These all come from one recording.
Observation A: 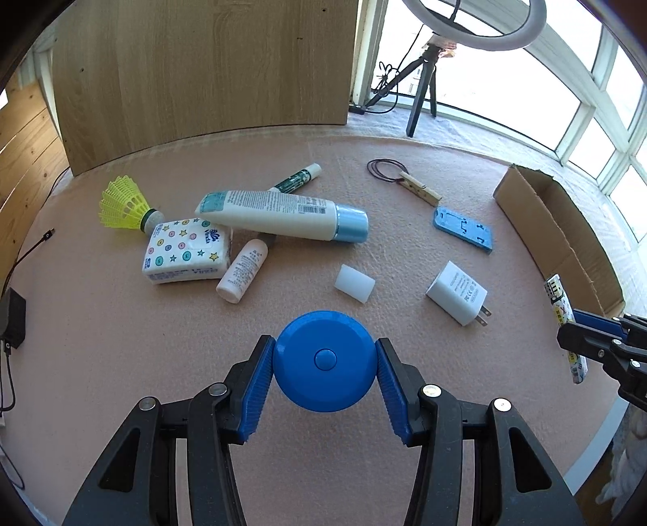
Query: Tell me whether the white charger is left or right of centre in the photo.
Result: right
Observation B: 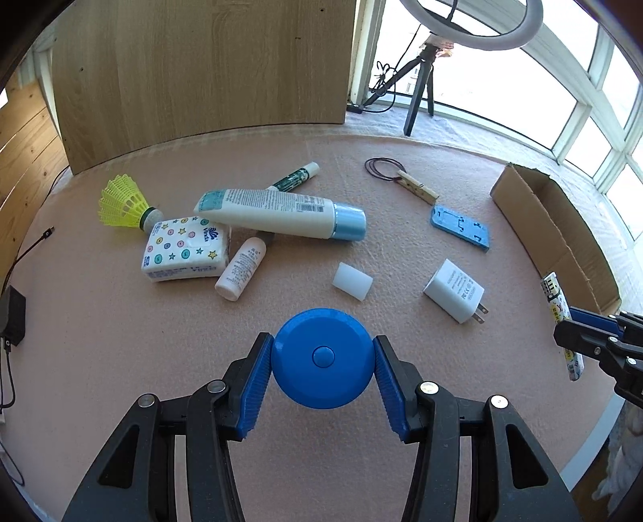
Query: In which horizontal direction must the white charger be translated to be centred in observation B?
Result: left
